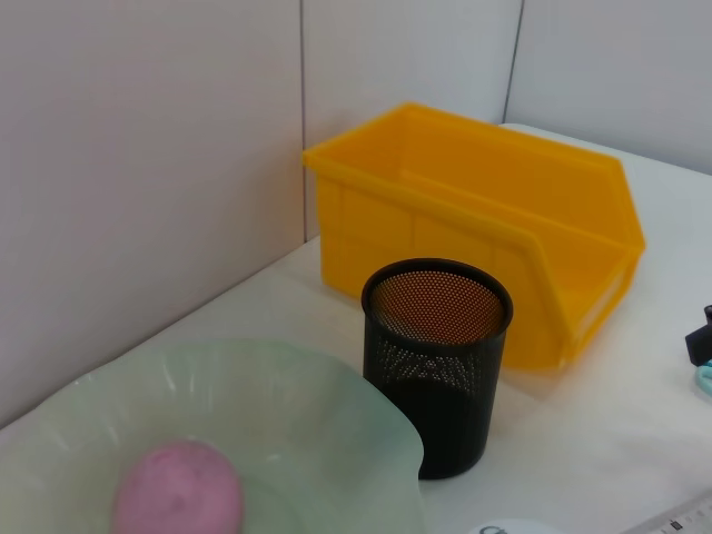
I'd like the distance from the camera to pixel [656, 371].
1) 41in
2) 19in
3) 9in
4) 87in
2)
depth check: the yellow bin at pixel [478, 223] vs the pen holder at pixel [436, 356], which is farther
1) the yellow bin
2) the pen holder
1)
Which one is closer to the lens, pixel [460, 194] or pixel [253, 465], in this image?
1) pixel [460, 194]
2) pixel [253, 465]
2)
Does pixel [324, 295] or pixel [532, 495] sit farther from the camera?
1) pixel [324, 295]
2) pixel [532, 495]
1)
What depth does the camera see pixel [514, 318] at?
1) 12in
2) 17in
2)
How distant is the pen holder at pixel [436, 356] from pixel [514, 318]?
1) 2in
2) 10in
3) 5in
3)
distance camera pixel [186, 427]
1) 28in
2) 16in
2)
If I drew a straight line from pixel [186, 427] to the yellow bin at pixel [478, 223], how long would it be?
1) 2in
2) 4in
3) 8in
3)
